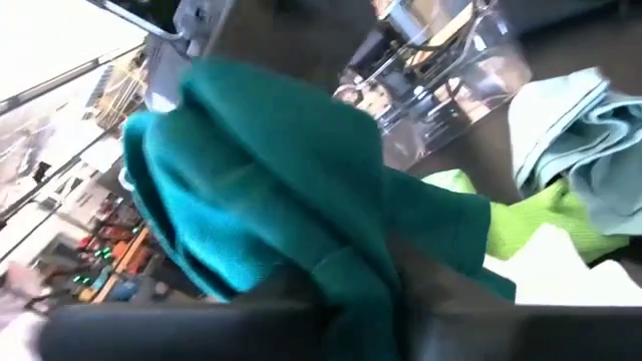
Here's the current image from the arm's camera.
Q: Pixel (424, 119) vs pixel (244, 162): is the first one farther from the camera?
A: yes
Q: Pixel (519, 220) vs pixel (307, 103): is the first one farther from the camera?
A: yes
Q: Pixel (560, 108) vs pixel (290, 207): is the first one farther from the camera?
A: yes
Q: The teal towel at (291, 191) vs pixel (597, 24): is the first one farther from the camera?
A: no
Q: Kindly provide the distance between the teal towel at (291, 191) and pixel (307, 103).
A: 0.9 inches
